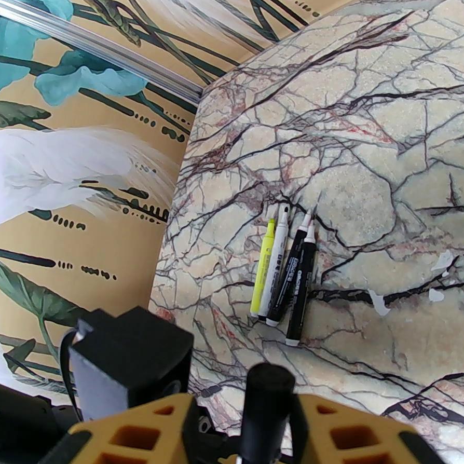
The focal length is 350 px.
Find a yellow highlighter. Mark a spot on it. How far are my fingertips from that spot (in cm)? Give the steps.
Where the fingertips would meet: pixel (255, 383), depth ≈ 9.0 cm
Yellow highlighter: pixel (267, 244), depth ≈ 42.2 cm
Forward = object depth − fingertip depth = 42.2 − 9.0 = 33.2 cm
Right of the fingertips ≈ 2.2 cm
Down from the fingertips ≈ -0.7 cm
Total distance = √(forward² + right² + down²) = √(33.2² + 2.2² + (-0.7)²) = 33.3 cm
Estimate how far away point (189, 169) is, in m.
0.69
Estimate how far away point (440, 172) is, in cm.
28.3
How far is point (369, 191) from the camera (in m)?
0.34
